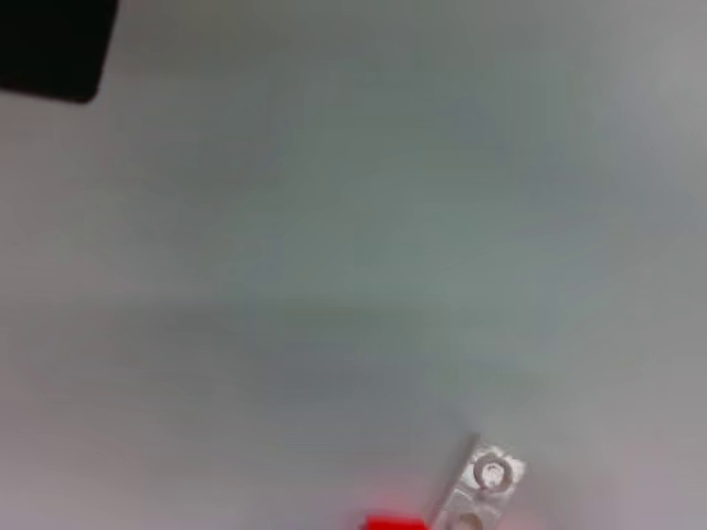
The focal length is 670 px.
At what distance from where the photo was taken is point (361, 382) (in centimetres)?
19.5

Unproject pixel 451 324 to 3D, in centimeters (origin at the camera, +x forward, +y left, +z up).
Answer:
(19.9, -3.1, -1.6)

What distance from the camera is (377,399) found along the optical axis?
0.194m

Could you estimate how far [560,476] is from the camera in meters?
0.192

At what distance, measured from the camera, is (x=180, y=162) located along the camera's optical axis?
20.6cm

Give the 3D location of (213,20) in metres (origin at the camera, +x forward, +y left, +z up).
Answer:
(0.215, 0.042, 0.079)

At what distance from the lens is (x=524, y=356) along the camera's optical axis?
0.198m

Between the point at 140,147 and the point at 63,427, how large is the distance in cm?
8.5

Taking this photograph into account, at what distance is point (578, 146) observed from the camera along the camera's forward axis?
0.211 metres

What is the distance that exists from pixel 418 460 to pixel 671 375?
0.257ft

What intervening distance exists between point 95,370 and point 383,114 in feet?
0.378

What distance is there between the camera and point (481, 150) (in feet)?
0.689

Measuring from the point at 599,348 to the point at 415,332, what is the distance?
0.177 ft

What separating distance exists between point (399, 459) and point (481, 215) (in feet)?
0.251

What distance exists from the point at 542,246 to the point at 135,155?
0.416 ft

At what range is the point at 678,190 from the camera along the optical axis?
21.0cm

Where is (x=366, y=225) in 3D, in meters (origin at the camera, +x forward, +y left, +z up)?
(0.204, -0.006, 0.013)

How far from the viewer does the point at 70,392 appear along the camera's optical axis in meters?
0.192
